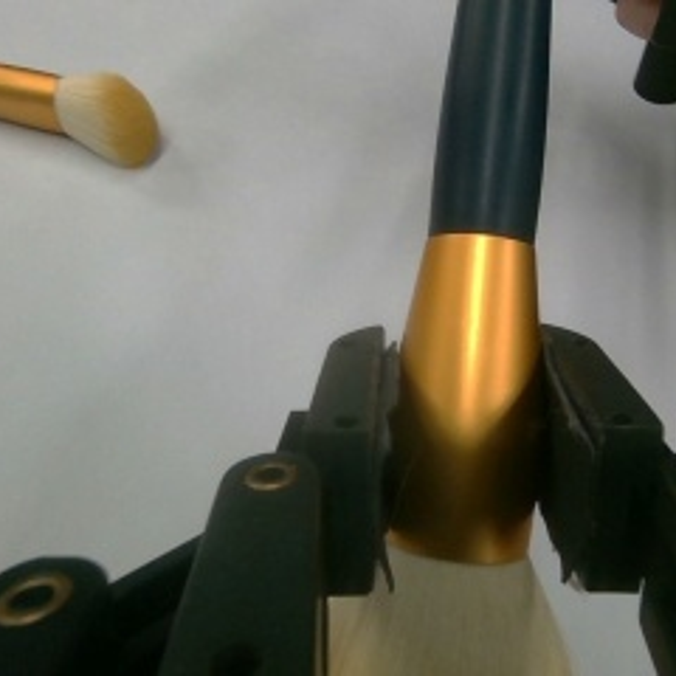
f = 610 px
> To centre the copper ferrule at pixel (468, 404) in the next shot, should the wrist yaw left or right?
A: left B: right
B
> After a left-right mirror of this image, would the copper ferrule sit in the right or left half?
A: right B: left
B
